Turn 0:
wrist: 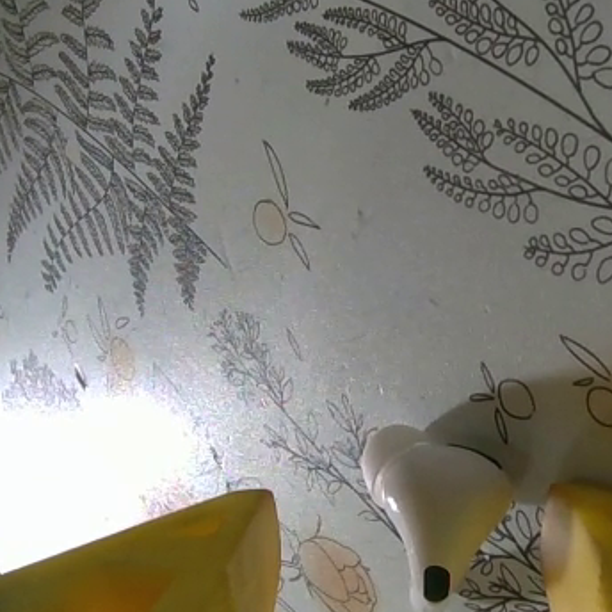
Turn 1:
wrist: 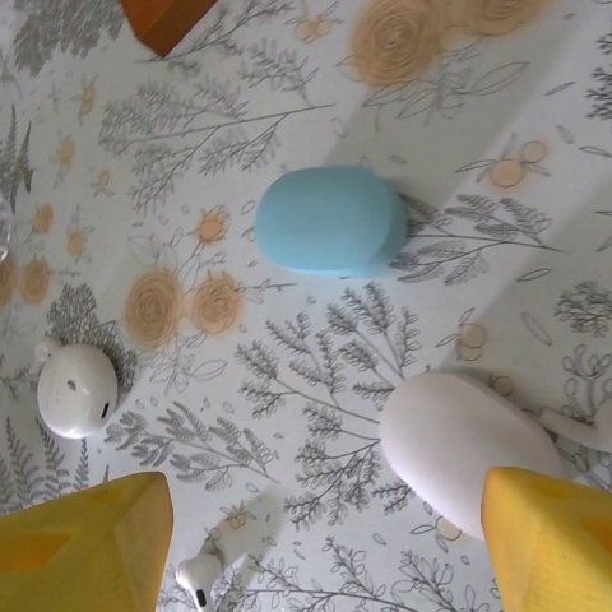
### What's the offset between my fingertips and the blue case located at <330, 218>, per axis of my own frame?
right: 0.3 cm, up: 2.3 cm, forward: 10.9 cm

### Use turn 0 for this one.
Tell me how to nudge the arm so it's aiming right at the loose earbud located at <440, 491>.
right: 0.3 cm, up: 0.5 cm

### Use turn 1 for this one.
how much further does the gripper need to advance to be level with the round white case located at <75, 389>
roughly 14.0 cm

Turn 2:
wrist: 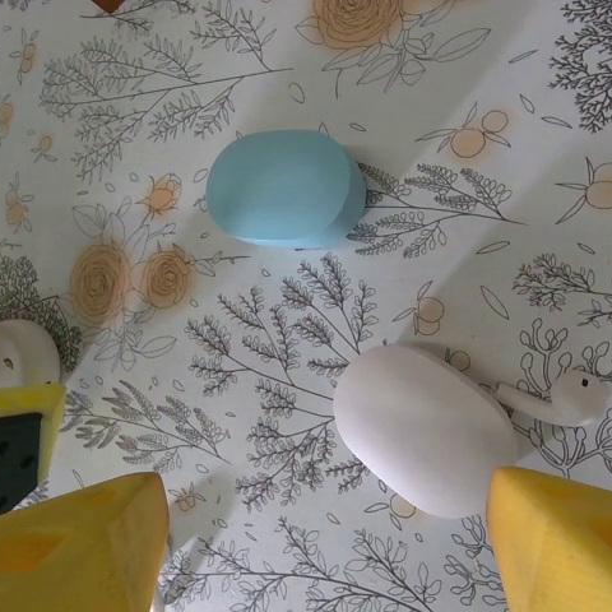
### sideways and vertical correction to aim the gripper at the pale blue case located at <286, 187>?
left: 1.2 cm, up: 3.6 cm

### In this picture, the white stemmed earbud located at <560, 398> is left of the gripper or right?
right

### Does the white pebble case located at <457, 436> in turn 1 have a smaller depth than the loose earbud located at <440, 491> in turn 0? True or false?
false

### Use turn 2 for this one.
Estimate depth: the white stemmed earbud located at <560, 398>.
roughly 14.9 cm

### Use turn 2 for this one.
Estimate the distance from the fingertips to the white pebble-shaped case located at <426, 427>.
roughly 6.0 cm

